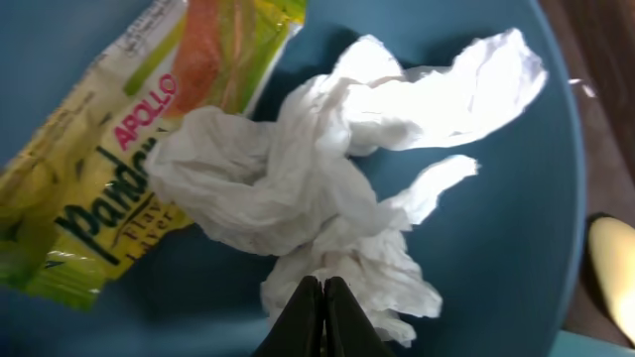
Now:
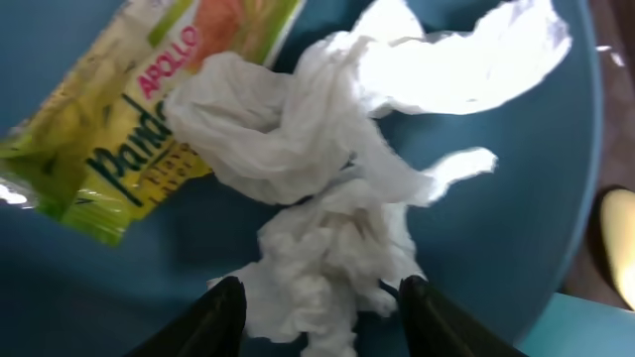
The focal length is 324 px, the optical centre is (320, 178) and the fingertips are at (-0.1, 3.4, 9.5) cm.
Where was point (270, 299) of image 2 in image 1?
out of view
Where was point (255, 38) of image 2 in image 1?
[235, 84]
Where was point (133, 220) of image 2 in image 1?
[108, 280]
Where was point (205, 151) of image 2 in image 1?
[191, 209]
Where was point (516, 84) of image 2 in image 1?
[497, 116]
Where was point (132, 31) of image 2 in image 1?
[107, 83]
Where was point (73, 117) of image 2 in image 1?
[42, 177]
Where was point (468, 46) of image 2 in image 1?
[447, 83]
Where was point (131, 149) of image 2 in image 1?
[107, 203]
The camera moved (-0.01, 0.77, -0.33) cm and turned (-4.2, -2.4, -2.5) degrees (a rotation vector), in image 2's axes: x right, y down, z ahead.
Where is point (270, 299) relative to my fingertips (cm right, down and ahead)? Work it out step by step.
Match in image 1: out of view, so can't triangulate
Estimated depth ≈ 10.6 cm
Right of the camera = (x − centre x) × depth ÷ focal length = (270 − 320) × 10.6 ÷ 324 = -1.6 cm
Down from the camera = (y − centre y) × depth ÷ focal length = (299 − 178) × 10.6 ÷ 324 = 4.0 cm
Offset = (right, down, depth) − fingertips = (-1.6, 4.0, 10.6) − (-0.1, 3.4, 9.5) = (-1.5, 0.6, 1.1) cm
Between the fingers? maybe
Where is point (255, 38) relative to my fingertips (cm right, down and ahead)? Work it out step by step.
Match in image 1: (235, 84)
Lens distortion: small
Corrected for the turn = (235, 84) rotated by (4.2, 2.4, 2.5) degrees = (252, 55)
Disparity in y = 55 − 38 = 17 px
Pixels from centre = 55 − 178 = -123 px
Depth = (focal length × move down − pixels from centre × move ahead) ÷ disparity = (324 × 0.77 − (-123) × (-0.33)) ÷ 17 = (249.48 − 40.59) ÷ 17 = 208.89 ÷ 17 = 12.3 cm
Right of the camera = (x − centre x) × depth ÷ focal length = (255 − 320) × 12.3 ÷ 324 = -2.5 cm
Down from the camera = (y − centre y) × depth ÷ focal length = (38 − 178) × 12.3 ÷ 324 = -5.3 cm
Offset = (right, down, depth) − fingertips = (-2.5, -5.3, 12.3) − (-0.1, 3.4, 9.5) = (-2.4, -8.7, 2.8) cm
Between the fingers? no
